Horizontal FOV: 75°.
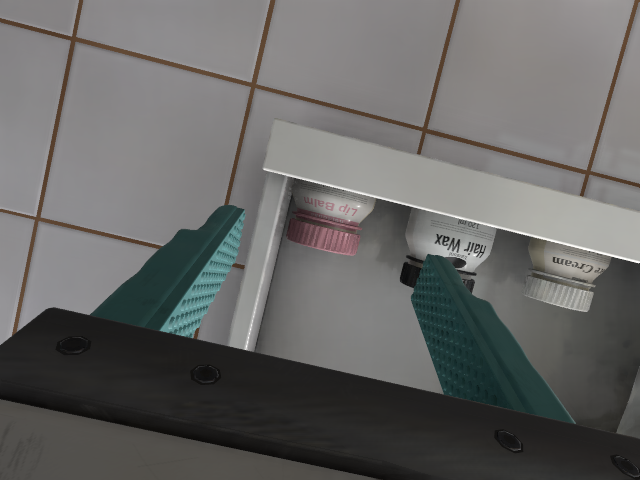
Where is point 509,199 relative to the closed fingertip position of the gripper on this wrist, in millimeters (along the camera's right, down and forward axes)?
(91, -27, 27)

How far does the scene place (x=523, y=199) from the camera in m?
0.213

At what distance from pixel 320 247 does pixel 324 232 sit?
0.010 meters

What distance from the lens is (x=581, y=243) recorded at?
0.216 meters

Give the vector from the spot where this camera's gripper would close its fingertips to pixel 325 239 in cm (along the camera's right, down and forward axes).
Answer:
(-0.1, -0.7, 8.8)

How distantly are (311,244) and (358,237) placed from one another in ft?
0.116

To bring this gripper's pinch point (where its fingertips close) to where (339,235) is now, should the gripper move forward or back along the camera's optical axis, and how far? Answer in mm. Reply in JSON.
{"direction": "forward", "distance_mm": 90}

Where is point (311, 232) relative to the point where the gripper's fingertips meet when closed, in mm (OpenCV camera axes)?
(-10, -12, 90)

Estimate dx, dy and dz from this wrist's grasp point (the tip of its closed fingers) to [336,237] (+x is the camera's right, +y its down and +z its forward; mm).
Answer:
(6, -9, 90)

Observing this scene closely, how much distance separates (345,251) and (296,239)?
1.33 inches

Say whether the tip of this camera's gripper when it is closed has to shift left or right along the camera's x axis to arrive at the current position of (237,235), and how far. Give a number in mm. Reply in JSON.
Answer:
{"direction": "left", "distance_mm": 38}

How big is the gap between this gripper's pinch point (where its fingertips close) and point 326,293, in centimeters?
18.6

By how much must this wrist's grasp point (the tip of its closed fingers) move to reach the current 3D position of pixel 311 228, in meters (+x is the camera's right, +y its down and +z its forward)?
(-0.010, -0.015, 0.090)

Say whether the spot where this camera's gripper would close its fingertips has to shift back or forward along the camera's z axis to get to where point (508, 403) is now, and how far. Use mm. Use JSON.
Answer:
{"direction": "back", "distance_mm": 88}

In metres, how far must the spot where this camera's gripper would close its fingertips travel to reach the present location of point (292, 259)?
0.181

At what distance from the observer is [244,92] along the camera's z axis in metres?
0.357

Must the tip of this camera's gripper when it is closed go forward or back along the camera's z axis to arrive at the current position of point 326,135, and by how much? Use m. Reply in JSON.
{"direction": "forward", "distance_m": 0.021}

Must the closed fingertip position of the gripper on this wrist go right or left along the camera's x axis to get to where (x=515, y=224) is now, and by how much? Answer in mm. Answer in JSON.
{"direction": "right", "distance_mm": 95}

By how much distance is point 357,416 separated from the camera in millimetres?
66

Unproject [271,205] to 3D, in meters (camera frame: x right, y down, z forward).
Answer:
(-0.027, -0.019, 0.235)
